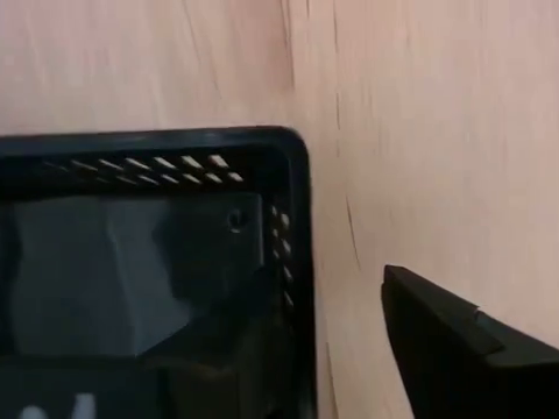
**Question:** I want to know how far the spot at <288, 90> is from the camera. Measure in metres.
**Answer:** Estimated at 0.132 metres.

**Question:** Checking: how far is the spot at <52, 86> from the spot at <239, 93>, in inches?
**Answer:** 2.5 inches or so.

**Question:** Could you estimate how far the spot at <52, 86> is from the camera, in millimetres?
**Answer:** Roughly 134 millimetres.

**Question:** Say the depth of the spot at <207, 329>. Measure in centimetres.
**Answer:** The spot at <207, 329> sits about 6.8 centimetres away.

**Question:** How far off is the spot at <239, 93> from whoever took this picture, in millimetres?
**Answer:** Depth: 132 millimetres.

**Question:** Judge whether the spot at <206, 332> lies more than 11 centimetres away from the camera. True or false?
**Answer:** false

